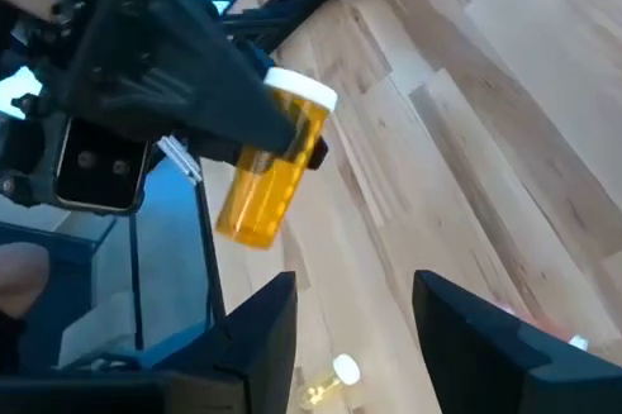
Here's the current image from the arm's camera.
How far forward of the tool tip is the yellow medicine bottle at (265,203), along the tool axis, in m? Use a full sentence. Looking down the gripper's axis, the fingertips are behind the yellow medicine bottle at (265,203) by 0.061 m.
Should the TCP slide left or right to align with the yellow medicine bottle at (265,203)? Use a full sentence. Relative to my fingers, the yellow medicine bottle at (265,203) is on my left.
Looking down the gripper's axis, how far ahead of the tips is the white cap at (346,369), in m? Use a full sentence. Along the tool axis, the white cap at (346,369) sits beyond the tool tip by 0.199 m.
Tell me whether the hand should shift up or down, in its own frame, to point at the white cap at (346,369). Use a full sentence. To aim directly at the white cap at (346,369), the end effector must shift, in its own frame, down.
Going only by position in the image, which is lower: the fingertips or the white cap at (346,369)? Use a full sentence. In the image, the white cap at (346,369) appears lower than the fingertips.
